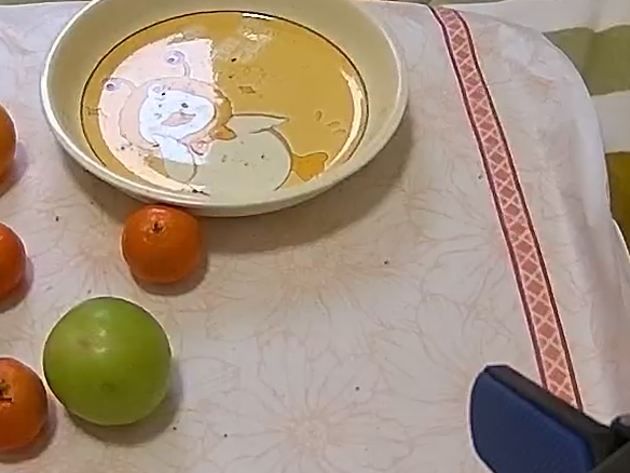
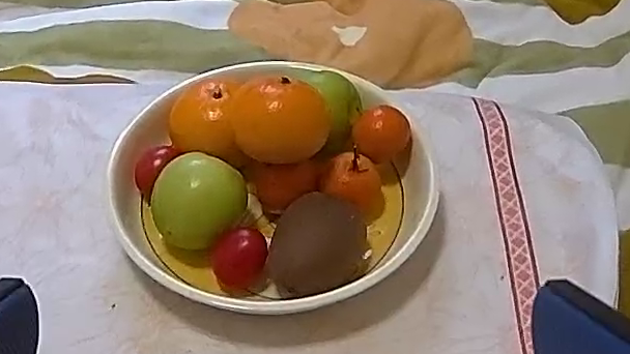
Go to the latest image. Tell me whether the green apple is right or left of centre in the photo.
left

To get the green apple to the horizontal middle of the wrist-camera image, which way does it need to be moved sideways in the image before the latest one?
right

